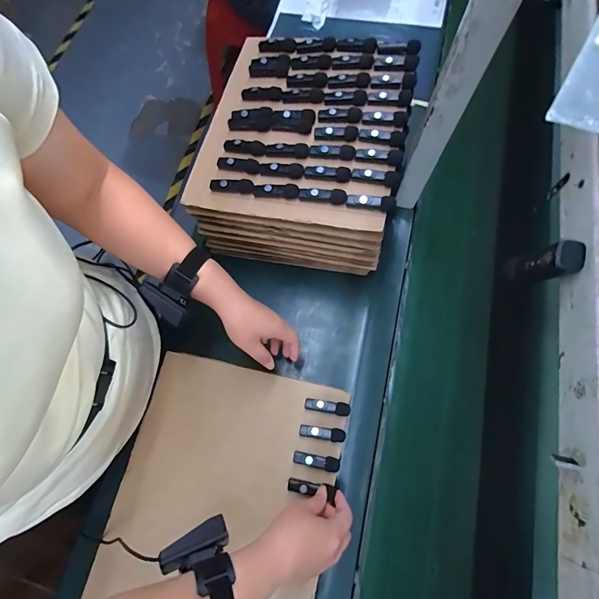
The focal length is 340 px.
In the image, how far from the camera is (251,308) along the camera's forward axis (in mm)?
451

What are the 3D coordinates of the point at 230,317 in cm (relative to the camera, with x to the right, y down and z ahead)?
(-9.0, 2.4, 44.4)

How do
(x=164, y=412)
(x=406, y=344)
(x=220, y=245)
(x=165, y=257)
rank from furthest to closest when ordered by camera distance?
(x=406, y=344) > (x=220, y=245) > (x=164, y=412) > (x=165, y=257)

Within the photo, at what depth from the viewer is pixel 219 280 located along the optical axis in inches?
17.20

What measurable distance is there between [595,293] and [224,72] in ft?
5.260

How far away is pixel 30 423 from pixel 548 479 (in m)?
0.632

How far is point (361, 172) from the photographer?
1.531ft

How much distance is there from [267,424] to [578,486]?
40.9 centimetres

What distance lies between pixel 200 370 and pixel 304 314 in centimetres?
20.2

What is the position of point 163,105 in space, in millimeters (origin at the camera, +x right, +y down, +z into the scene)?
(-688, -981, 1745)

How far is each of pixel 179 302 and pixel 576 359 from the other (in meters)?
0.407

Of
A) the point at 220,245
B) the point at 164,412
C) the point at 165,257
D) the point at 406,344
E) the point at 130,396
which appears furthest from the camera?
the point at 406,344

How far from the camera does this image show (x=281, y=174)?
493 millimetres

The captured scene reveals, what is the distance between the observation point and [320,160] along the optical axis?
496 millimetres

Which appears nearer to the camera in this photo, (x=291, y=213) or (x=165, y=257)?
(x=165, y=257)

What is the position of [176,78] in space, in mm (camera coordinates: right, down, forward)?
(-625, -1123, 1750)

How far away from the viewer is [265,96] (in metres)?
0.545

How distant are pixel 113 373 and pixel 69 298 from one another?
173 mm

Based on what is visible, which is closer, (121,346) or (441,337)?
(121,346)

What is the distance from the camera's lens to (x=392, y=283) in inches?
24.42

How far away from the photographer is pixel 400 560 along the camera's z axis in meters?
0.509

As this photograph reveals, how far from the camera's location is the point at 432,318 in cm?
67.0

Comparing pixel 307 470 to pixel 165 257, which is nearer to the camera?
pixel 165 257
